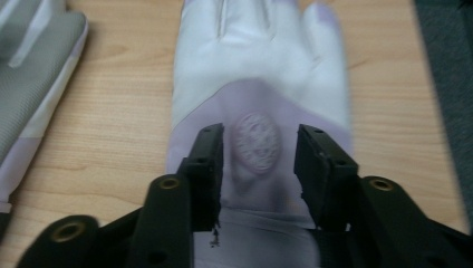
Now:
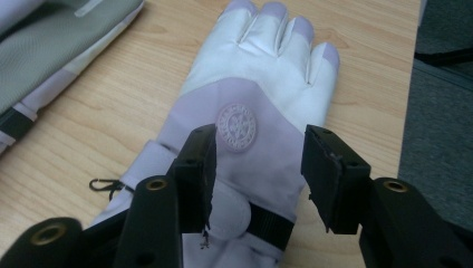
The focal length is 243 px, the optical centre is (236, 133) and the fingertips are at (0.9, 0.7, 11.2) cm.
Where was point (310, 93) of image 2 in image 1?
[323, 68]
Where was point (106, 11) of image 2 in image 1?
[47, 49]
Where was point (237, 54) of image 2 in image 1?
[223, 51]
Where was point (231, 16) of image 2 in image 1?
[196, 6]
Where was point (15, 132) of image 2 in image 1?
out of view
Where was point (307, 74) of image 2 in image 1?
[310, 47]
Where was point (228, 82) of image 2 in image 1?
[228, 90]
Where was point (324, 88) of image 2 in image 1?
[335, 58]
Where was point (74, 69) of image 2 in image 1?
[34, 133]
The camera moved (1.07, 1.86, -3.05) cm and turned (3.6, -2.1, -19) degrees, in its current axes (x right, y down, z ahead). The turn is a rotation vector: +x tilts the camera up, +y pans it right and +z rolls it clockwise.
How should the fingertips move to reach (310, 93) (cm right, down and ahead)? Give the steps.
In image 1: (323, 68)
Lens distortion: small
Corrected for the turn = (323, 68) rotated by (-3.6, 2.1, 19) degrees = (346, 116)
Shift in x = 346 − 310 = 36 px
Pixels from centre = 346 − 236 = 110 px
Depth = (focal length × move right − pixels from centre × move ahead) ÷ shift = (243 × 1.07 − 110 × (-3.05)) ÷ 36 = (260.01 − (-335.5)) ÷ 36 = 595.51 ÷ 36 = 16.5 cm
Right of the camera = (x − centre x) × depth ÷ focal length = (310 − 236) × 16.5 ÷ 243 = 5.0 cm
Down from the camera = (y − centre y) × depth ÷ focal length = (93 − 133) × 16.5 ÷ 243 = -2.7 cm
From the fingertips = (right, down, depth) − fingertips = (5.0, -2.7, 16.5) − (0.9, 0.7, 11.2) = (4.1, -3.4, 5.3) cm
Between the fingers? no
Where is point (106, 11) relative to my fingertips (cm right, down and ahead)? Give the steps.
In image 1: (47, 49)
Lens distortion: small
Corrected for the turn = (47, 49) rotated by (-3.6, 2.1, 19) degrees = (98, 15)
Shift in x = 98 − 106 = -8 px, too small to triangulate
Estimated depth ≈ 20.2 cm
Right of the camera = (x − centre x) × depth ÷ focal length = (106 − 236) × 20.2 ÷ 243 = -10.8 cm
Down from the camera = (y − centre y) × depth ÷ focal length = (11 − 133) × 20.2 ÷ 243 = -10.1 cm
From the fingertips = (right, down, depth) − fingertips = (-10.8, -10.1, 20.2) − (0.9, 0.7, 11.2) = (-11.7, -10.8, 9.0) cm
Between the fingers? no
